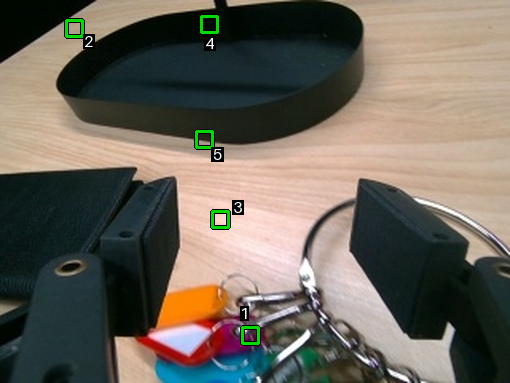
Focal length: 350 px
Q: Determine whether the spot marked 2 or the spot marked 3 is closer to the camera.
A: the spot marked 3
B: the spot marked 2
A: A
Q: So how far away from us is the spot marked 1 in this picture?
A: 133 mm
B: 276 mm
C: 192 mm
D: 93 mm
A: A
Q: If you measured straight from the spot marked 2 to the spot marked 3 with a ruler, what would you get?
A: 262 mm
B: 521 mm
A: B
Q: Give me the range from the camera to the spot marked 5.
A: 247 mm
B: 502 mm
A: A
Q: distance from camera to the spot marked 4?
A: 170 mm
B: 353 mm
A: B
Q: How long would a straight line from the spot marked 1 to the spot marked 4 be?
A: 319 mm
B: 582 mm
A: A
